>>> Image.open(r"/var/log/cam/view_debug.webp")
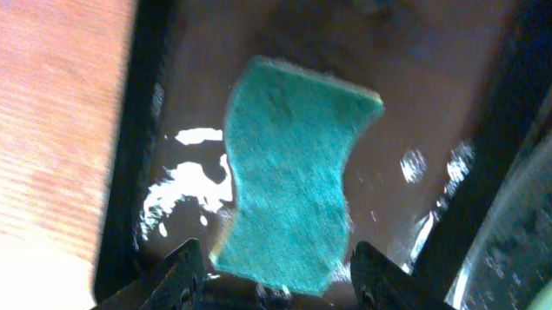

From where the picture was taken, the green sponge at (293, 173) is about 16.4 cm away.
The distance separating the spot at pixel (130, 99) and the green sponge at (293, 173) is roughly 9.3 cm.
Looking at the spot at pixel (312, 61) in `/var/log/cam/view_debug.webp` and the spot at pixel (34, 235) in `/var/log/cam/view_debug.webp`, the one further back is the spot at pixel (34, 235) in `/var/log/cam/view_debug.webp`.
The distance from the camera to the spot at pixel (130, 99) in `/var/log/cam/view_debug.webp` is 13.7 cm.
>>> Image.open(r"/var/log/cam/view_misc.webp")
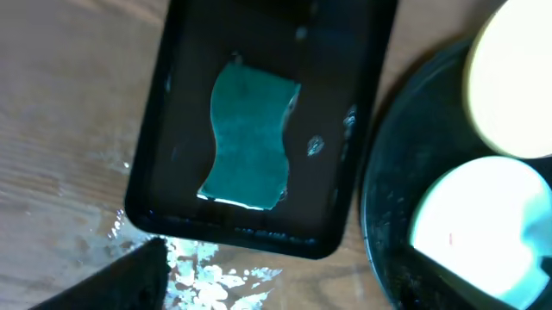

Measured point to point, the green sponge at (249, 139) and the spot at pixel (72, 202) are 16.6 cm apart.
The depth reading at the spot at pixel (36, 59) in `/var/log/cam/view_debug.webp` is 15.9 cm.
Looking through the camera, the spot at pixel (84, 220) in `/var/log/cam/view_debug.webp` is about 18.2 cm away.
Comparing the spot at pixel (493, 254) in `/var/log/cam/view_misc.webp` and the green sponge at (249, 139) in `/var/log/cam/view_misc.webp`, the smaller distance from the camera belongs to the green sponge at (249, 139) in `/var/log/cam/view_misc.webp`.
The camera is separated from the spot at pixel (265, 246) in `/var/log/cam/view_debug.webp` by 17.5 cm.
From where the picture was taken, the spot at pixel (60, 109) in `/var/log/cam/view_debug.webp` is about 16.6 cm away.
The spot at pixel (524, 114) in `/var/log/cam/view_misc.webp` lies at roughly 31.0 cm from the camera.
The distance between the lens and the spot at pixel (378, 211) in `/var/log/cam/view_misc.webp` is 29.6 cm.
